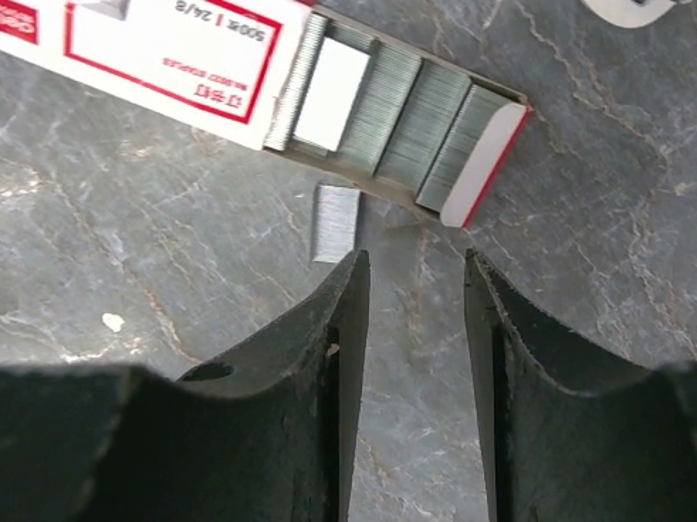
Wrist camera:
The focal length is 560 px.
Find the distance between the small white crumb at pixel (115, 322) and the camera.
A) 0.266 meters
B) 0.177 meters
B)
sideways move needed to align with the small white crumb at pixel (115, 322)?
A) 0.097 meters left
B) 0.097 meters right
A)
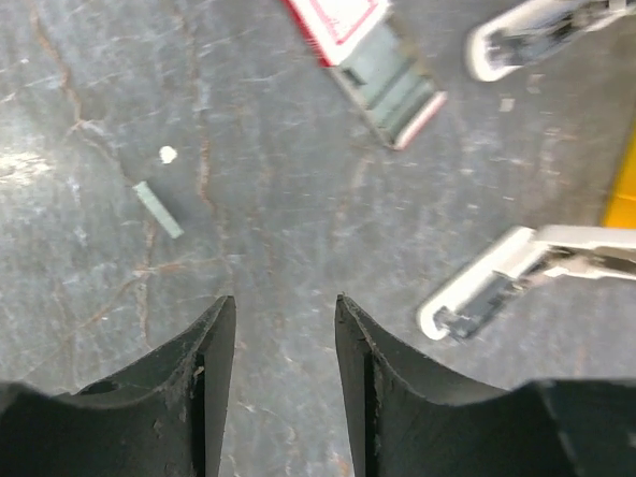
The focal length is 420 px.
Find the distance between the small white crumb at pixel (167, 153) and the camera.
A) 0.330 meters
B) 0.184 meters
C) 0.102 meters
B)
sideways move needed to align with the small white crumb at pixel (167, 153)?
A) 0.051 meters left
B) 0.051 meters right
A)
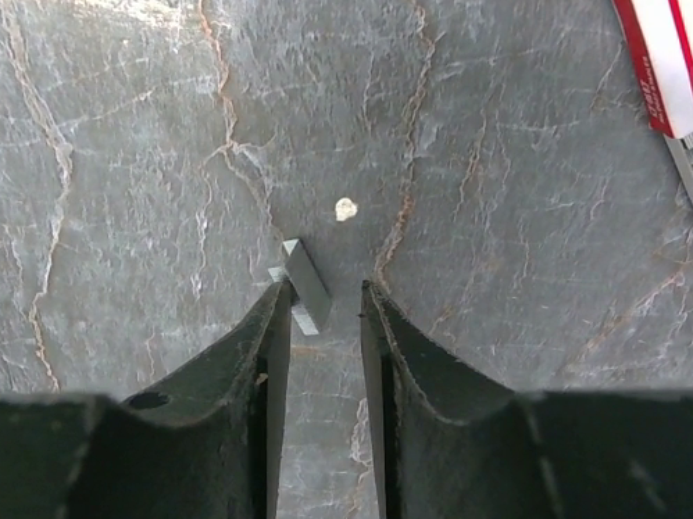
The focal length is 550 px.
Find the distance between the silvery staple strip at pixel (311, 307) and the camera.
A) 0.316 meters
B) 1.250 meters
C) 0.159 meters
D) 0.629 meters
C)
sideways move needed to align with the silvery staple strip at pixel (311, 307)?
0.004 meters left
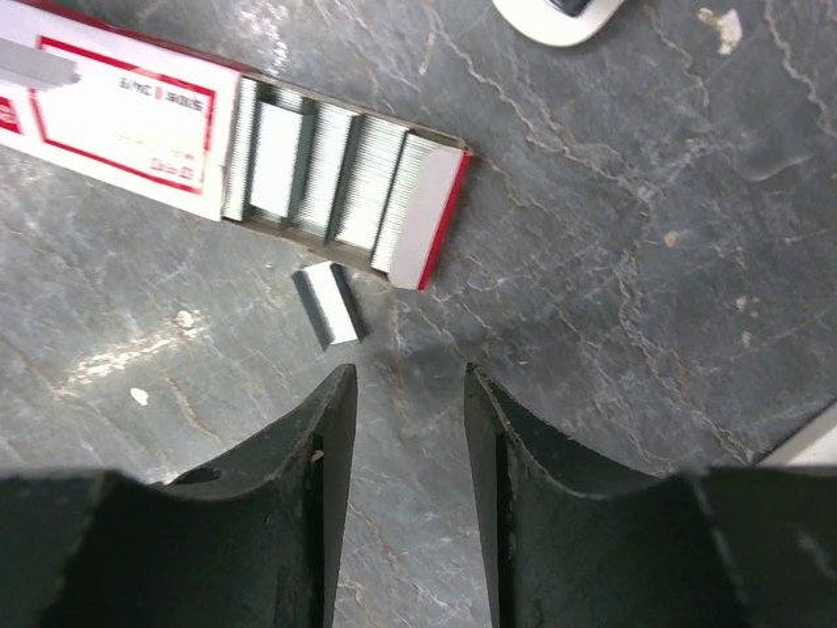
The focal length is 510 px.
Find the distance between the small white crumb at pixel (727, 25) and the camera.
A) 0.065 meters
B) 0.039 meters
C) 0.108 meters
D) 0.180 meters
C)
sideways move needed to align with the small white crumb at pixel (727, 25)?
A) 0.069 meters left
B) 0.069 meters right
B)
